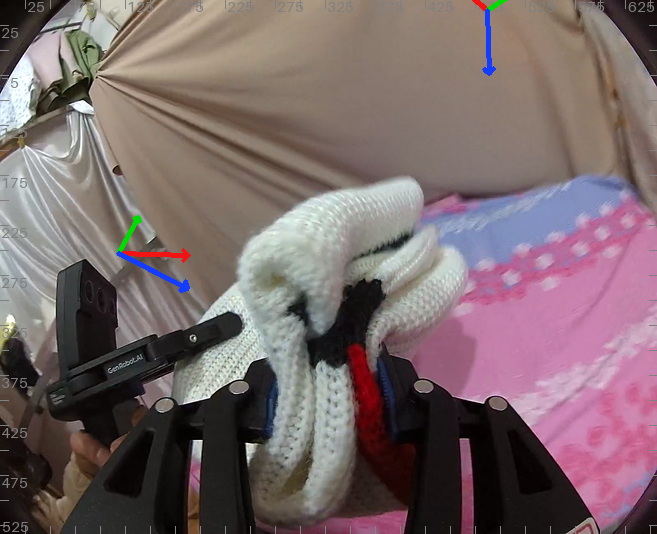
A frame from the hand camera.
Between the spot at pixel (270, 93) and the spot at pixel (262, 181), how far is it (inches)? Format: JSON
{"answer_in": 9.3}
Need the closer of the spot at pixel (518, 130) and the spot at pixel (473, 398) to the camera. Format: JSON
{"answer": "spot at pixel (473, 398)"}
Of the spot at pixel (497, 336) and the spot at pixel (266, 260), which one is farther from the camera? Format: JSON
{"answer": "spot at pixel (497, 336)"}
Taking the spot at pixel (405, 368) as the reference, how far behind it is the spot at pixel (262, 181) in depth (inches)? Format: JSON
{"answer_in": 21.1}
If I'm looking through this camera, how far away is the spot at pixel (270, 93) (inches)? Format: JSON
{"answer_in": 18.4}
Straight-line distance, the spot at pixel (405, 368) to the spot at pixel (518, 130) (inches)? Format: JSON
{"answer_in": 26.7}
